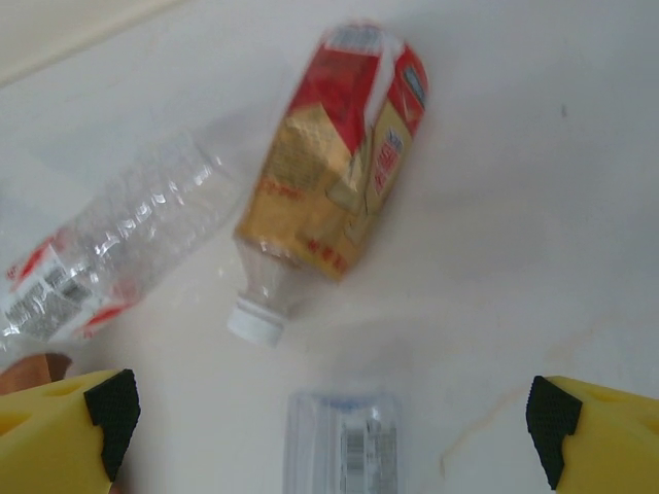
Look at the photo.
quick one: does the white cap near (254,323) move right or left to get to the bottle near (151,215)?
Left
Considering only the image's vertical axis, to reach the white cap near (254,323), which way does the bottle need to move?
Down
